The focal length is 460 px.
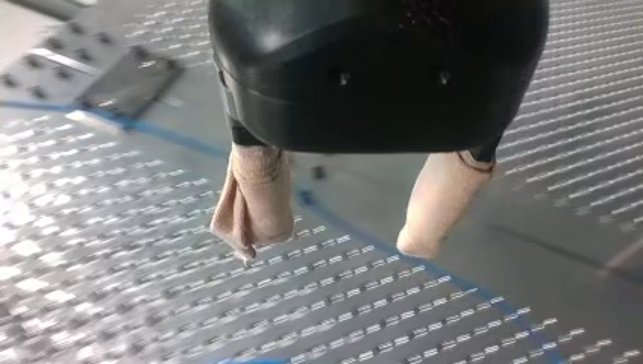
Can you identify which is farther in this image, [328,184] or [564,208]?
[564,208]

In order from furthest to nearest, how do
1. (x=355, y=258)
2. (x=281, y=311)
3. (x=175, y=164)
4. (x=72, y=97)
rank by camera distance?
(x=72, y=97) > (x=175, y=164) > (x=355, y=258) > (x=281, y=311)

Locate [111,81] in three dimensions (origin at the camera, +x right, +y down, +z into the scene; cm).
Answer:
(-19.1, -10.2, 41.0)

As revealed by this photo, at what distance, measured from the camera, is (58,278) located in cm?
30.0

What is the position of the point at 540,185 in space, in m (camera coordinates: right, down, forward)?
(0.194, -0.010, 0.420)

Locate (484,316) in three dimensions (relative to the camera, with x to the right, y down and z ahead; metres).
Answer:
(0.113, 0.086, 0.330)

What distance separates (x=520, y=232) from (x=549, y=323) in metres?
0.078

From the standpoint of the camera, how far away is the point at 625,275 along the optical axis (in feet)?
1.223

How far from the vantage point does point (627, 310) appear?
0.352 meters

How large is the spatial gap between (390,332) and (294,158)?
164mm

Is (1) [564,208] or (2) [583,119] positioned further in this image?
(2) [583,119]

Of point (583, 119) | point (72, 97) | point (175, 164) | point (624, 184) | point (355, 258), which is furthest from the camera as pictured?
point (583, 119)

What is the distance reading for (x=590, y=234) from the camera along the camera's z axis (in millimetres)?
394

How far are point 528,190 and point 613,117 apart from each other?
6.93 inches

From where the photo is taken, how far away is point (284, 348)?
29.4cm

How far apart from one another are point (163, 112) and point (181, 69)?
0.061 m

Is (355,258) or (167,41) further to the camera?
(167,41)

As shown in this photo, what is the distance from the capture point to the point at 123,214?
335 mm

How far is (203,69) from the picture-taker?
1.456 feet

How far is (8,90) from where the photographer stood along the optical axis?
1.275 ft

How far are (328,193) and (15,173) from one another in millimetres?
234

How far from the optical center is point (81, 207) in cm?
33.3
